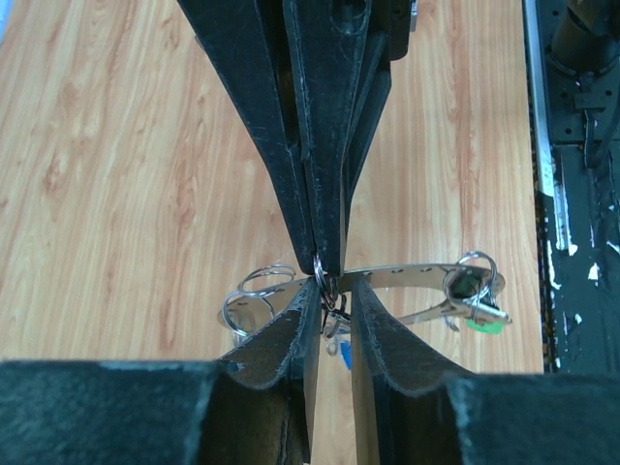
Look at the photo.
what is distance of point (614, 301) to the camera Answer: 34.4 centimetres.
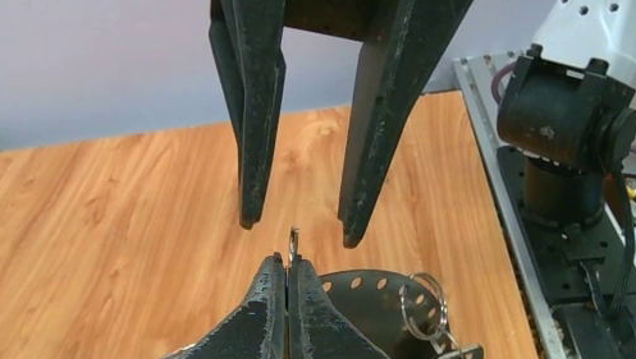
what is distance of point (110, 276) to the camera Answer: 53.3 centimetres.
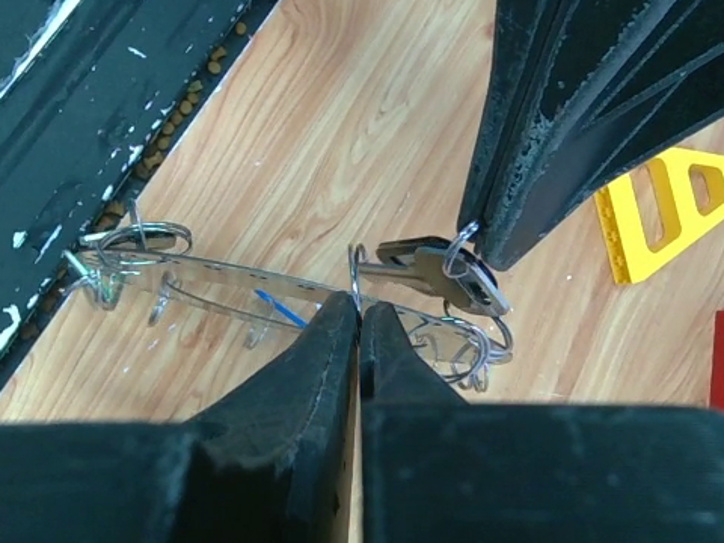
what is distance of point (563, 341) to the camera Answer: 39.9 centimetres.
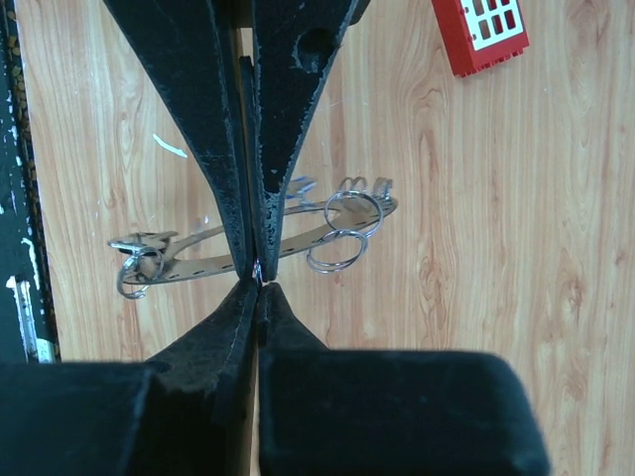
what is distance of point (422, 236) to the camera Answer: 45.1 centimetres.
